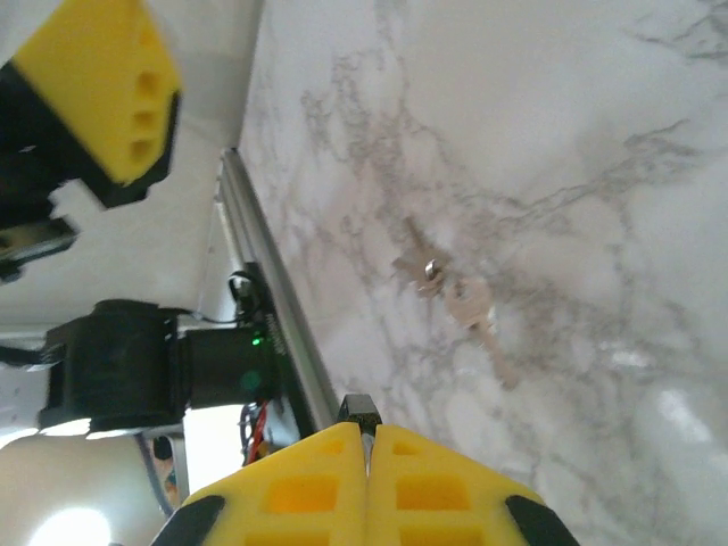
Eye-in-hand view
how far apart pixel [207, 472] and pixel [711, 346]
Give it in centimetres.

My estimate is 68.9 centimetres.

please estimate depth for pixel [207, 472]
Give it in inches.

25.6 inches from the camera.

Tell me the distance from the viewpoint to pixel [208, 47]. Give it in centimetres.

It's roughly 48.2 centimetres from the lens.

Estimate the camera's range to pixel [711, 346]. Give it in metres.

0.094 metres.

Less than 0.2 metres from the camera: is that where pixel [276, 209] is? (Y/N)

N

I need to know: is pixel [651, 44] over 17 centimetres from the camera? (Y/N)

N

